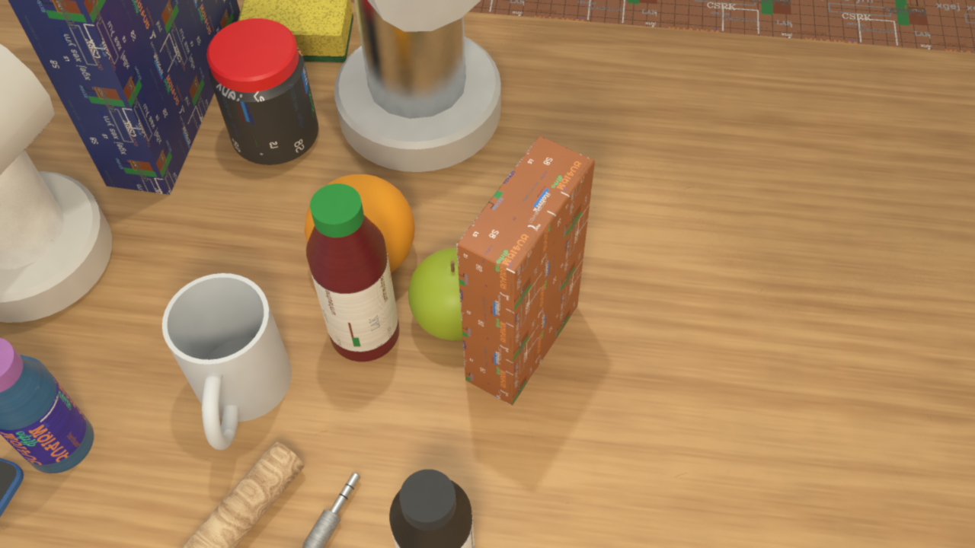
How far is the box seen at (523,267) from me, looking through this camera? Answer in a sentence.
In this image, the depth of the box seen at (523,267) is roughly 21.7 inches.
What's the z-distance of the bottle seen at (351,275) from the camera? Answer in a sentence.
The bottle seen at (351,275) has a depth from the camera of 23.9 inches.
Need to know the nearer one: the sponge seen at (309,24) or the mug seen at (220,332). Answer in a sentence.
Weighing the sponge seen at (309,24) against the mug seen at (220,332) for camera distance, the nearer is the mug.
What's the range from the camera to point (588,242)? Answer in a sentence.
The camera sees point (588,242) at a depth of 29.5 inches.
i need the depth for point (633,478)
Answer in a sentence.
Looking through the camera, point (633,478) is about 25.4 inches away.
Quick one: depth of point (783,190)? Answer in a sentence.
Point (783,190) appears at a camera distance of 30.4 inches.
